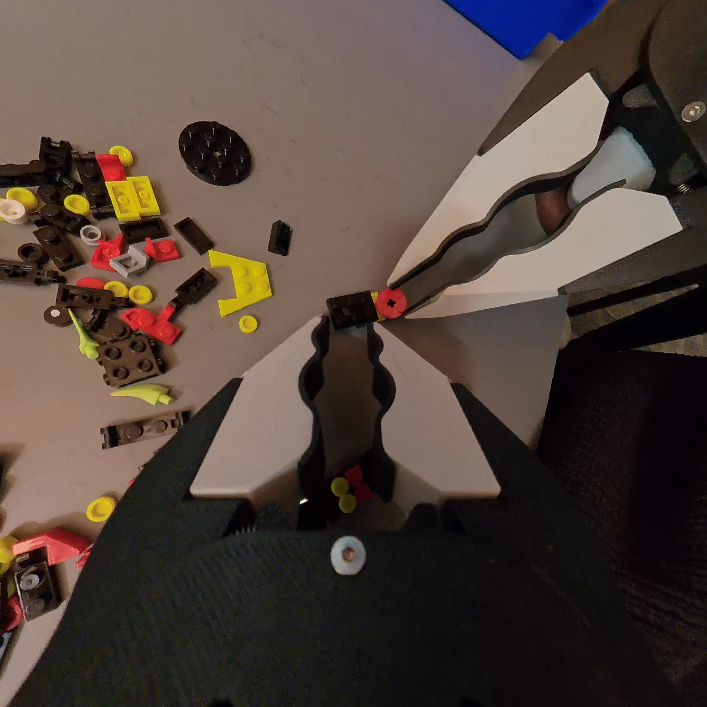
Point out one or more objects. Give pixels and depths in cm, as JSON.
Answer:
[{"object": "small black studded plate", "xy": [352, 308], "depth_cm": 15.0}, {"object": "grey table", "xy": [344, 95], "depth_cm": 18.5}]

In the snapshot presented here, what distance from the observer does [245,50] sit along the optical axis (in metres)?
0.16

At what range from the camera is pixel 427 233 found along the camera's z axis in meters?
0.13

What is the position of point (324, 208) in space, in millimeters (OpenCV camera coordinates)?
(-16, -81, 166)

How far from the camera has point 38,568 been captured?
3.83 inches

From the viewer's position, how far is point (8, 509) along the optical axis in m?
0.10

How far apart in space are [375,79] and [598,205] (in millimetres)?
172

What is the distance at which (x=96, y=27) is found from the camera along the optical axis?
13.6 centimetres

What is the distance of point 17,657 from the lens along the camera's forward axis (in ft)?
0.31

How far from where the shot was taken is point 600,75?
0.10 m

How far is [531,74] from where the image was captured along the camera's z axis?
27.1cm

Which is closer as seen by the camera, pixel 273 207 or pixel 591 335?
pixel 273 207

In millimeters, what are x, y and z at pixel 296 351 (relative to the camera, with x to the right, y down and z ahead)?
(-21, -1, 109)

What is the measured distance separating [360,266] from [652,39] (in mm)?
128

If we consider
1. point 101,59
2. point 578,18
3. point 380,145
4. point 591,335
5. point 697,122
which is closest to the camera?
point 697,122

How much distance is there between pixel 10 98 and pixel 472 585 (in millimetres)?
221

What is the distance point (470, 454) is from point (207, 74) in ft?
0.70

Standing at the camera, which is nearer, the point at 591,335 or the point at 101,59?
the point at 101,59
